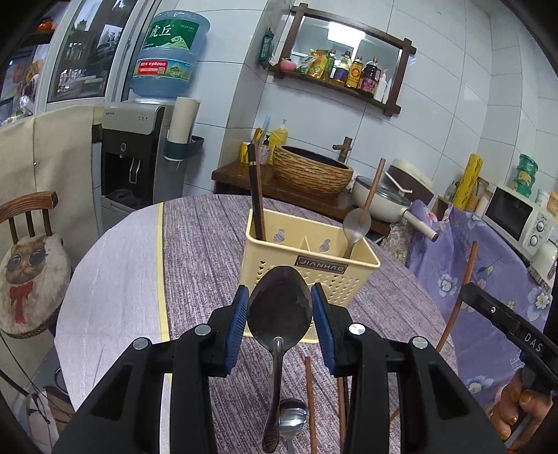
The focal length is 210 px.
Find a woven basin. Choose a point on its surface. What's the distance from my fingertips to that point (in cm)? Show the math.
Where the fingertips would meet: at (279, 290), depth ≈ 13.1 cm
Woven basin: at (313, 172), depth ≈ 80.5 cm
Forward = object depth − fingertip depth = 80.5 − 13.1 = 67.4 cm
Right of the fingertips ≈ 13.0 cm
Down from the fingertips ≈ -27.6 cm
Distance = √(forward² + right² + down²) = √(67.4² + 13.0² + (-27.6)²) = 74.0 cm
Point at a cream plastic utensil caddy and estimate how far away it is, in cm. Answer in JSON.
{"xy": [291, 234], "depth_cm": 25.6}
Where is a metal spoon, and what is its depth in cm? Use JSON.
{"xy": [279, 305], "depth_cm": 10.4}
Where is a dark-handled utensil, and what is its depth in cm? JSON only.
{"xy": [254, 174], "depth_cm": 21.9}
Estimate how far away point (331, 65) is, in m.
0.85
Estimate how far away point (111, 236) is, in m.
0.32
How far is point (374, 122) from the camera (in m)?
1.02
